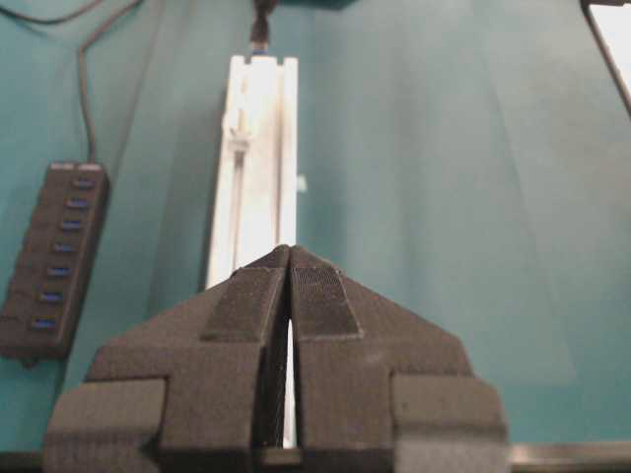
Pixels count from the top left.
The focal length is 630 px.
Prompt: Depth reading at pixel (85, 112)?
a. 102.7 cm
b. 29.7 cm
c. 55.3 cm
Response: c

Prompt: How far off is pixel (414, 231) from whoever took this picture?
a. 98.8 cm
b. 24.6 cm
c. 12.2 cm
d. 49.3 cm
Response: d

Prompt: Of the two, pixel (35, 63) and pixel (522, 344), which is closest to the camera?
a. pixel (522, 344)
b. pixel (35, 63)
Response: a

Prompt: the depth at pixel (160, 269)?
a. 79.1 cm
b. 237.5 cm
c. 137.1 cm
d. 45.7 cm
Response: d

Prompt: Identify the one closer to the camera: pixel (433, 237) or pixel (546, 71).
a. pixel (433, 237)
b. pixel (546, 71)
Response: a

